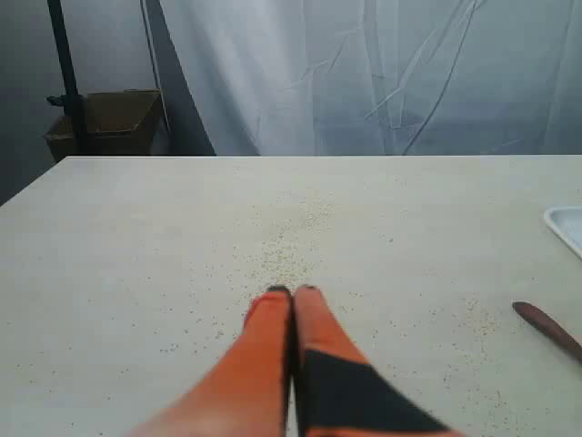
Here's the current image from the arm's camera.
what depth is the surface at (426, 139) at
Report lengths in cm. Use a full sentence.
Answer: The camera is separated from the surface at (426, 139) by 82.4 cm.
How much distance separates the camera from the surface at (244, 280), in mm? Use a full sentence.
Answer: The range from the camera to the surface at (244, 280) is 437 mm.
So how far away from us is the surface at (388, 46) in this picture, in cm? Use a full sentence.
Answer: In camera coordinates, the surface at (388, 46) has a depth of 75.9 cm.
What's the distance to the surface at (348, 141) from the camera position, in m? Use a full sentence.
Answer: Along the camera's viewing axis, the surface at (348, 141) is 0.840 m out.
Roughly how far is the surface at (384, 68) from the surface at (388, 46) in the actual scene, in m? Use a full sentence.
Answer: In the real scene, the surface at (384, 68) and the surface at (388, 46) are separated by 0.036 m, point to point.
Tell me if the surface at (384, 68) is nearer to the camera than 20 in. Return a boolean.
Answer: false
